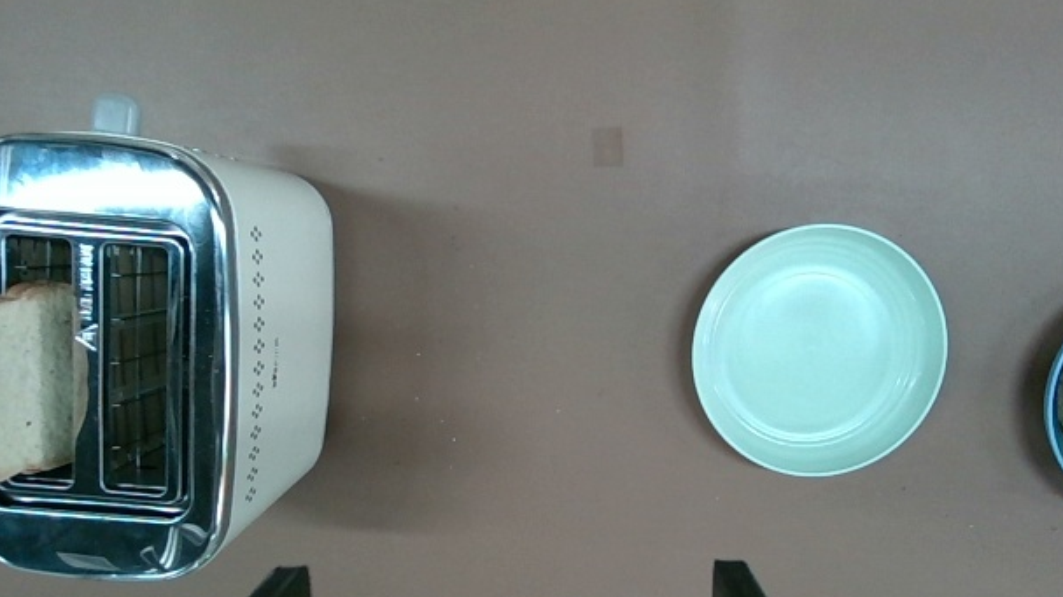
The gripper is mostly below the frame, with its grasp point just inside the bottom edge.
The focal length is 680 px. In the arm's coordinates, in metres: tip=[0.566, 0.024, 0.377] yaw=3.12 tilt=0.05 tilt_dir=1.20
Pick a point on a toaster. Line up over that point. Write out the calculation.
Toaster: at (193, 254)
Where the gripper would land: (554, 336)
Error right in the image ≈ -0.186 m
Error up in the image ≈ 0.075 m
Image right, in the arm's axes = (cos(yaw), sin(yaw)) = (cos(3.12), sin(3.12)) = (-1.000, 0.022)
Image up, in the arm's axes = (-sin(yaw), cos(yaw)) = (-0.022, -1.000)
Move = error right × image right + error up × image up = -0.186 × (-1.000, 0.022) + 0.075 × (-0.022, -1.000) = (0.184, -0.079) m
New position = tip + move = (0.566, 0.024) + (0.184, -0.079) = (0.750, -0.055) m
Distance to move = √(0.184² + (-0.079)²) = 0.200 m
Already lined up (within 0.02 m)? 0.200 ≥ 0.02, so no
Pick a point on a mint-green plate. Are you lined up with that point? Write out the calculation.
Mint-green plate: at (820, 333)
Where the gripper would land: (554, 336)
Error right in the image ≈ 0.212 m
Error up in the image ≈ 0.000 m
Image right, in the arm's axes = (cos(yaw), sin(yaw)) = (cos(3.12), sin(3.12)) = (-1.000, 0.022)
Image up, in the arm's axes = (-sin(yaw), cos(yaw)) = (-0.022, -1.000)
Move = error right × image right + error up × image up = 0.212 × (-1.000, 0.022) + 0.000 × (-0.022, -1.000) = (-0.212, 0.005) m
New position = tip + move = (0.566, 0.024) + (-0.212, 0.005) = (0.354, 0.029) m
Distance to move = √((-0.212)² + 0.005²) = 0.212 m
Lined up (within 0.02 m)? 0.212 ≥ 0.02, so no
